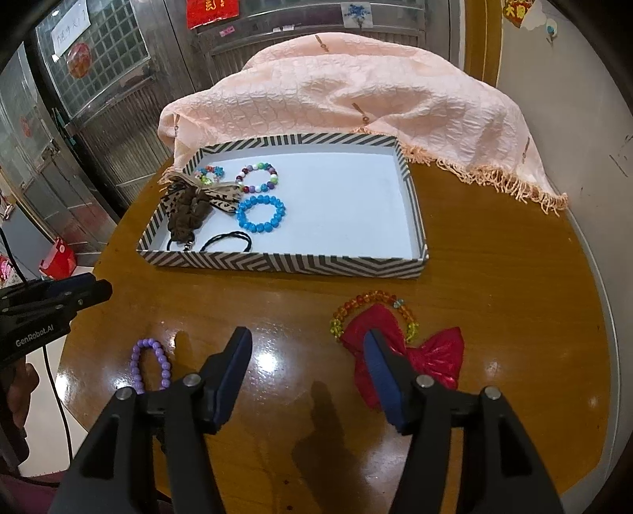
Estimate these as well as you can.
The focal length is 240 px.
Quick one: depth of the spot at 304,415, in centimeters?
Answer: Roughly 17.3 cm.
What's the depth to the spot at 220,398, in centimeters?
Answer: Roughly 6.8 cm.
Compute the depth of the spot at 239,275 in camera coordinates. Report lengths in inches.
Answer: Roughly 10.0 in.
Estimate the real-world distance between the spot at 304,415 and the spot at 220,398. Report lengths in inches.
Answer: Roughly 5.2 in.
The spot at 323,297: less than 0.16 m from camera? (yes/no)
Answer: No.
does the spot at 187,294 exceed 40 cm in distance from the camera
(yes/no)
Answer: No.
